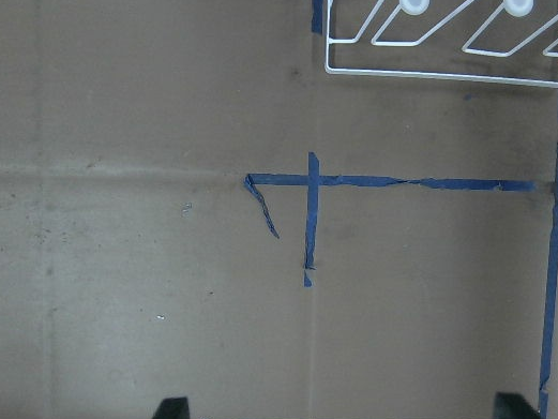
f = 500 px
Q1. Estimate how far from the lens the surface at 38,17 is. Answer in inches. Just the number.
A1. 18.3

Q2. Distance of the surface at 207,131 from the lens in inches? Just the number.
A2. 18.5

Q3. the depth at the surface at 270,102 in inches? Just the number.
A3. 18.5

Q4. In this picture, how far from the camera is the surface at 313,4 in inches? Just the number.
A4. 18.3

